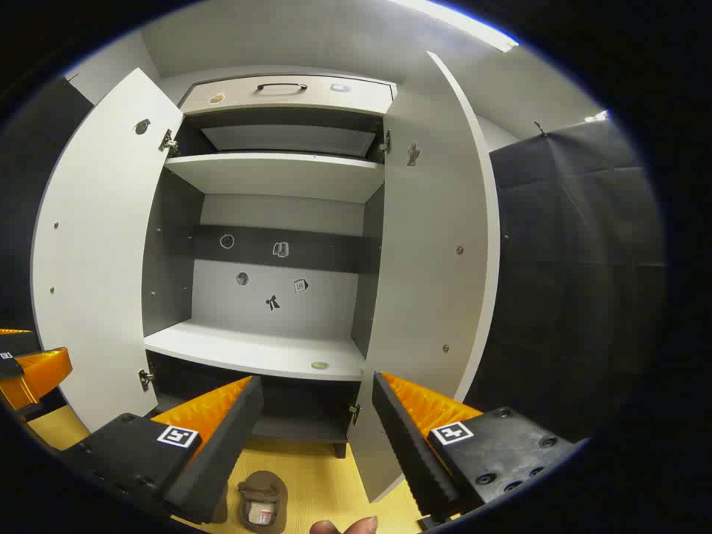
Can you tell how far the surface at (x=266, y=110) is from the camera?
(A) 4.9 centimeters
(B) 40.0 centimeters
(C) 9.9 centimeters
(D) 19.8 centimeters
B
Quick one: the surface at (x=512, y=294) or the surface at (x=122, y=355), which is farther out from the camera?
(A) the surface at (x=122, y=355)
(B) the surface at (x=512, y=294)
B
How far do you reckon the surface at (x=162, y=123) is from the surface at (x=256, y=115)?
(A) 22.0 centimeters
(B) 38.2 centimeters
A
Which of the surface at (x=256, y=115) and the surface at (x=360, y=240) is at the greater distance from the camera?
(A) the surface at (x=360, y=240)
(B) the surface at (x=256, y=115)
A
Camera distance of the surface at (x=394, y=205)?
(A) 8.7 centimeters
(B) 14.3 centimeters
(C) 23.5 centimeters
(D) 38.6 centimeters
D
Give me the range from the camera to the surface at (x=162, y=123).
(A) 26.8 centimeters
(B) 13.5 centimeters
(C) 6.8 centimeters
A
